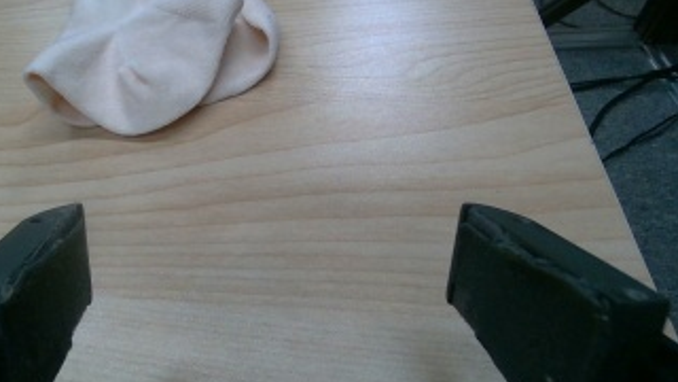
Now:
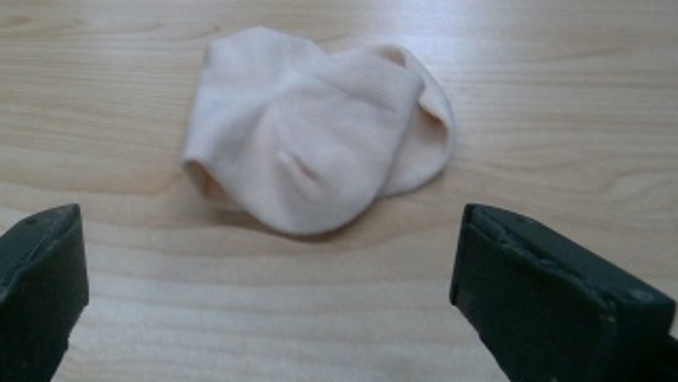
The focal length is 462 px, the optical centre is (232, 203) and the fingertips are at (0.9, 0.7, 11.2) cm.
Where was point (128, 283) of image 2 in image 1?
out of view
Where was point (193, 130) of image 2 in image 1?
[41, 53]
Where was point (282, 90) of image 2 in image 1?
[127, 21]
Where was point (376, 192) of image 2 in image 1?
[204, 91]
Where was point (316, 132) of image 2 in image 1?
[155, 51]
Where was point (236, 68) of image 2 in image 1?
[92, 11]
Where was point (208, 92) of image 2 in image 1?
[67, 32]
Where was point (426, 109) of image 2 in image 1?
[251, 23]
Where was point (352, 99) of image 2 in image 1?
[185, 20]
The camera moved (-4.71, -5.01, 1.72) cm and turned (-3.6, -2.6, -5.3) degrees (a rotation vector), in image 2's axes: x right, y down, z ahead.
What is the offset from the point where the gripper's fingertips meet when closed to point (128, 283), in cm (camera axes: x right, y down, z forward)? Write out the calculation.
Match in image 1: out of view, so can't triangulate
Estimated depth ~ 15.7 cm
Right of the camera = (x - centre x) * depth / focal length = (128 - 232) * 15.7 / 462 = -3.5 cm
Down from the camera = (y - centre y) * depth / focal length = (283 - 203) * 15.7 / 462 = 2.7 cm
From the fingertips = (right, down, depth) - fingertips = (-3.5, 2.7, 15.7) - (0.9, 0.7, 11.2) = (-4.4, 2.0, 4.5) cm
Between the fingers? no
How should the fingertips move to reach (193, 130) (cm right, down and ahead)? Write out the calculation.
Match in image 1: (41, 53)
Lens distortion: small
With the camera's turn undone = (41, 53) rotated by (3.6, 2.6, 5.3) degrees = (77, 7)
Parallax in y = 7 - 130 = -123 px
Pixels from centre = 7 - 203 = -196 px
Depth = (focal length * move down - pixels from centre * move ahead) / parallax = (462 * (-5.01) - (-196) * 1.72) / (-123) = (-2314.62 - (-337.12)) / (-123) = -1977.5 / (-123) = 16.1 cm
Right of the camera = (x - centre x) * depth / focal length = (193 - 232) * 16.1 / 462 = -1.4 cm
Down from the camera = (y - centre y) * depth / focal length = (130 - 203) * 16.1 / 462 = -2.5 cm
From the fingertips = (right, down, depth) - fingertips = (-1.4, -2.5, 16.1) - (0.9, 0.7, 11.2) = (-2.3, -3.2, 4.9) cm
Between the fingers? no
